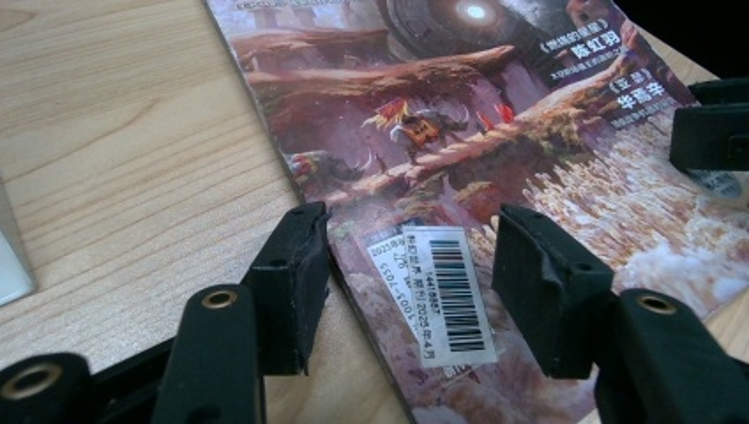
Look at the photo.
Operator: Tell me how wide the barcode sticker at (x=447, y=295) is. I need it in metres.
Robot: 0.016 m
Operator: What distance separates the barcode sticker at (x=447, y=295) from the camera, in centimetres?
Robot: 9.1 cm
